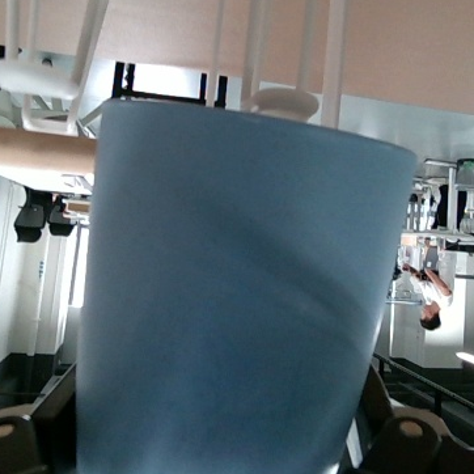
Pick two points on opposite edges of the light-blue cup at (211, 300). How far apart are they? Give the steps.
Actual span ≈ 6.3 cm
Endpoints: (85, 289), (381, 317)
Span in the image = √((381 - 85)² + (317 - 289)²) = 297 px
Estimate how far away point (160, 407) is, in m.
0.097
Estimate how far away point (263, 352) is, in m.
0.095
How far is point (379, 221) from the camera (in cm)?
10.1
